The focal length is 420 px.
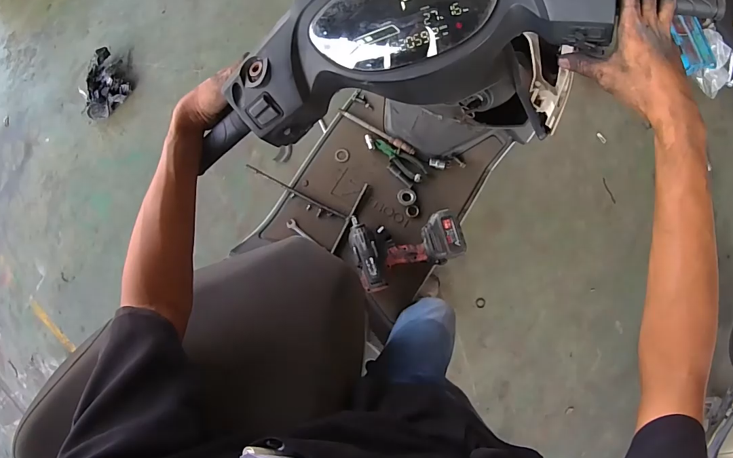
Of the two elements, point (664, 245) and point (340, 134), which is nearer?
point (664, 245)

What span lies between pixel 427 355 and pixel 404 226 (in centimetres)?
36.4

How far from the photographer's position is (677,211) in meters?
0.293

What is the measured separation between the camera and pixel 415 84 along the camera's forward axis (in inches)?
16.82

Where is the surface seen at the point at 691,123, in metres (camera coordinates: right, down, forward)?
(0.282, -0.086, 0.275)

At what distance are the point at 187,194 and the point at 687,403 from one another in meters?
0.549

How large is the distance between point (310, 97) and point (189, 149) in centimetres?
16.3

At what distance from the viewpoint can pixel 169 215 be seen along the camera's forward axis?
42.4cm

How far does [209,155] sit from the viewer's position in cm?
49.2

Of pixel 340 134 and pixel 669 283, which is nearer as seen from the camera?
pixel 669 283

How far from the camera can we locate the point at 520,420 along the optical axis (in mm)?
1444

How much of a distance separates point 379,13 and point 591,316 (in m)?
1.552

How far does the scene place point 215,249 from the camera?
1549 millimetres

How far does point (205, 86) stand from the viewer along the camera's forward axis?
45.8 cm

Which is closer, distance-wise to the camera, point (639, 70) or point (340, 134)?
point (639, 70)

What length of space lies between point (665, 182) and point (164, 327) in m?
0.485

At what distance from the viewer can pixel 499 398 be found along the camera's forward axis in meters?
1.459

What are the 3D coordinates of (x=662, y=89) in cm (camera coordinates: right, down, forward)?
(25.7, -11.7, 28.3)

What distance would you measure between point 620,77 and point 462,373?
133.4cm

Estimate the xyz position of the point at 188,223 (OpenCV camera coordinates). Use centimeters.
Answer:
(-20.3, -0.2, 44.6)

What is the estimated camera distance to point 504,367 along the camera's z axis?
57.62 inches
